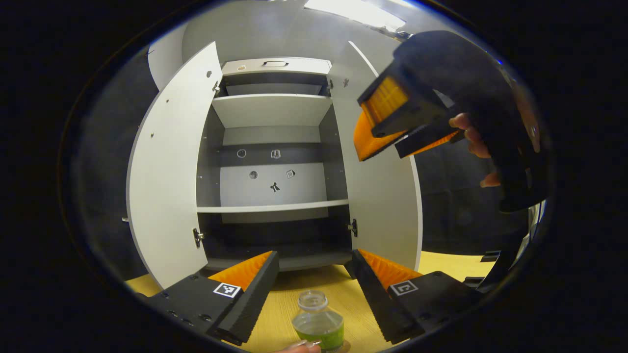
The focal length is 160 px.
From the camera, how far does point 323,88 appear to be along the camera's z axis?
643 millimetres

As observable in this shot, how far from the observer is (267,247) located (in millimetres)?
593

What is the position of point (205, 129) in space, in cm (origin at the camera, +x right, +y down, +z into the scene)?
(-40.1, -20.8, 45.7)

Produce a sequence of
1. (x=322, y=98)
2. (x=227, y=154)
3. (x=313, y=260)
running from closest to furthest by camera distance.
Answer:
(x=313, y=260), (x=322, y=98), (x=227, y=154)

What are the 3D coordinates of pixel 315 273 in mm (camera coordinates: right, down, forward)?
(7, 453, 548)

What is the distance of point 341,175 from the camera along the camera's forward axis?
56.3cm

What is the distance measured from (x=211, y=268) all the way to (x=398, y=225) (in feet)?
1.70

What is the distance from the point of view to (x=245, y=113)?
1.954 ft

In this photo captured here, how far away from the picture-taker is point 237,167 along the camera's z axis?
0.68 metres

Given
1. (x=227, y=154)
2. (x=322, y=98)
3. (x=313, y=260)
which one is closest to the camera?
(x=313, y=260)

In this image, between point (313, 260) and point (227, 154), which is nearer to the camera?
point (313, 260)

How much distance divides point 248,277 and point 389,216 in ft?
0.95

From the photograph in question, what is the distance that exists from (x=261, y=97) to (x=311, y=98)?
7.85 inches

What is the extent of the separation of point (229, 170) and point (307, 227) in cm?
47.7

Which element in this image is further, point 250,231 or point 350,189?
point 250,231

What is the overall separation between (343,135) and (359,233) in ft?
1.15

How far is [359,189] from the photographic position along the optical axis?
0.41 meters

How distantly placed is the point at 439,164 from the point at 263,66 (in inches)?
47.30

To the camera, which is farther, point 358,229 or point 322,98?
point 322,98

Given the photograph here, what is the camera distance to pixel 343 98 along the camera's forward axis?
0.45m

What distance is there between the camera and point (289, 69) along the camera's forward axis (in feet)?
1.74

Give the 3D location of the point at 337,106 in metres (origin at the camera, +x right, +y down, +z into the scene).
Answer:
(0.085, -0.294, 0.507)

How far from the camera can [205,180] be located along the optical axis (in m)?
0.47
